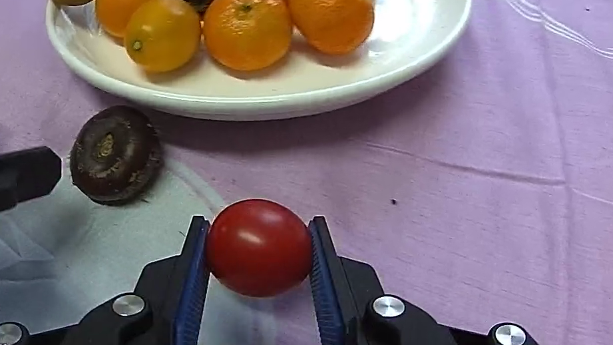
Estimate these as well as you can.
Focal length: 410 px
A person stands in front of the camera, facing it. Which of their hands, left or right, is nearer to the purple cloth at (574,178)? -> Left.
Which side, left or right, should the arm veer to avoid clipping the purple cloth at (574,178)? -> Left.
